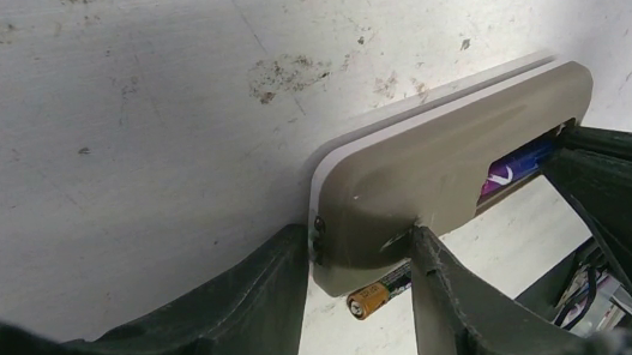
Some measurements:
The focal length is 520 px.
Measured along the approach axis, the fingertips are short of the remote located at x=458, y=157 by 2.0 cm.
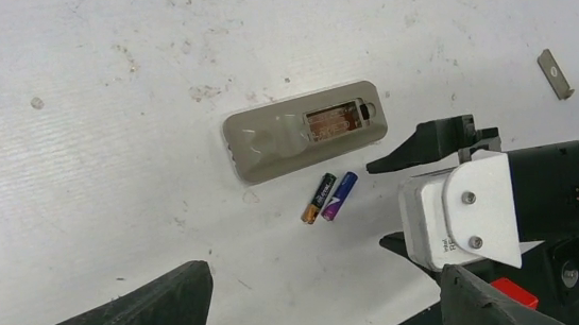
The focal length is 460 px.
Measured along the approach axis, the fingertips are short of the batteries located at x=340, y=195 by 16.4 cm.
